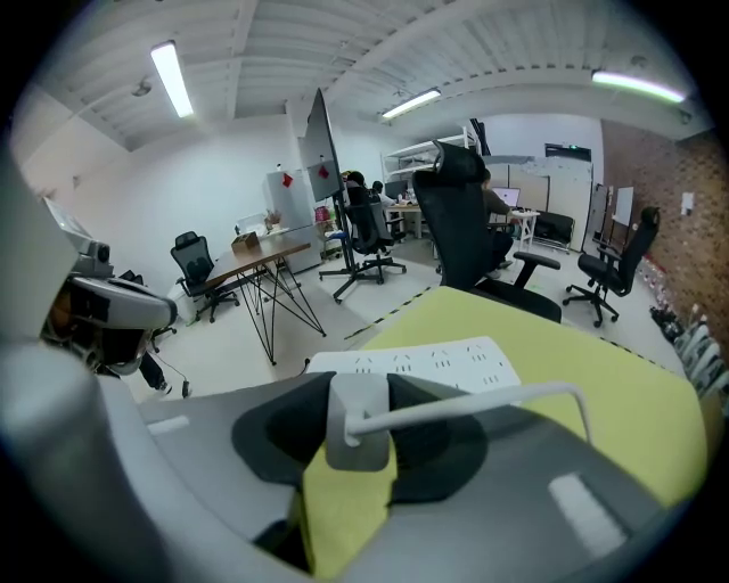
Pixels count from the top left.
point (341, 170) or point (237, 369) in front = point (237, 369)
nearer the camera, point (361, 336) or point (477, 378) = point (477, 378)
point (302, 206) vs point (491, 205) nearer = point (491, 205)
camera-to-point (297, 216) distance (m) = 2.29
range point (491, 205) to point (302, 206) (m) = 2.32
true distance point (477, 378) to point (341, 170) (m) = 3.59
